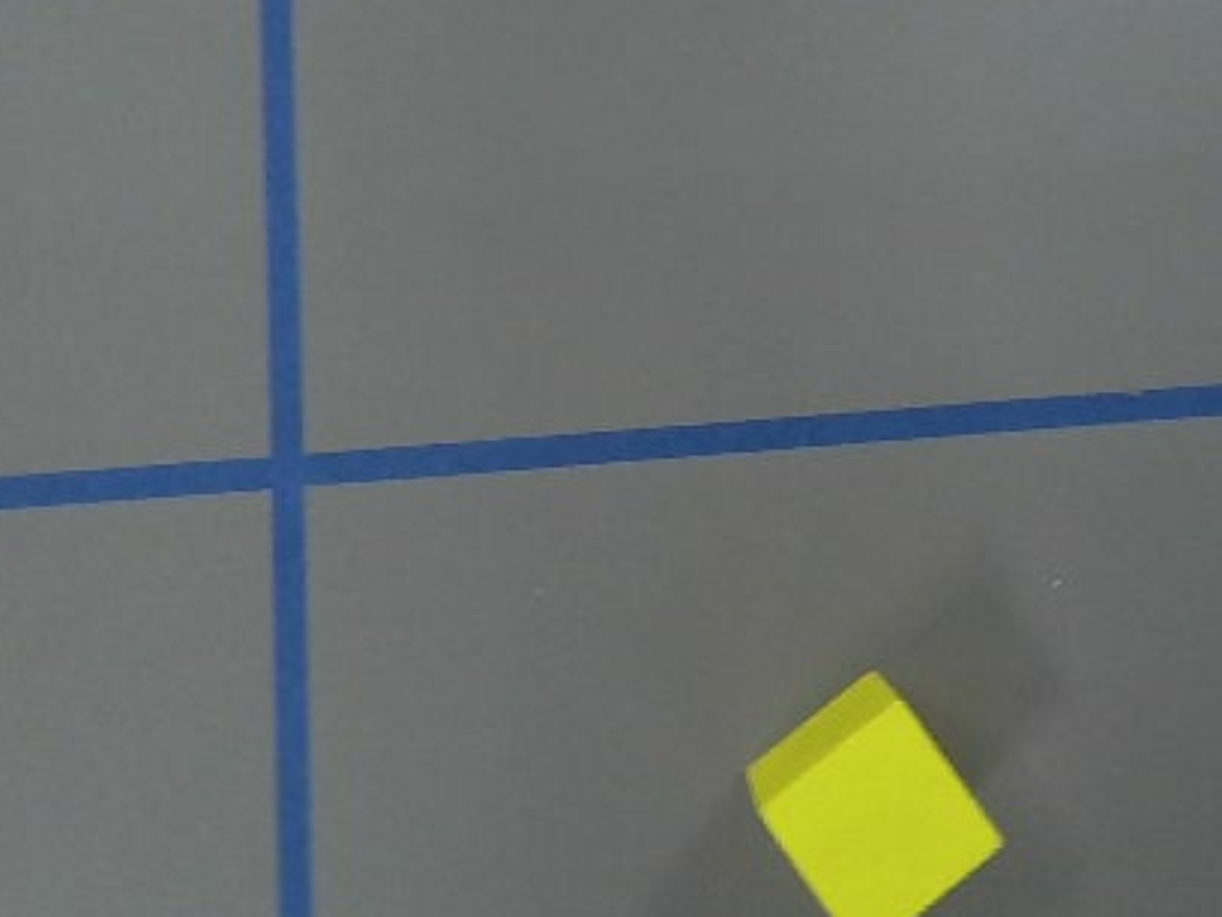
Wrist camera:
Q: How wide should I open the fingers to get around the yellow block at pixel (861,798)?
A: ~2.0 inches
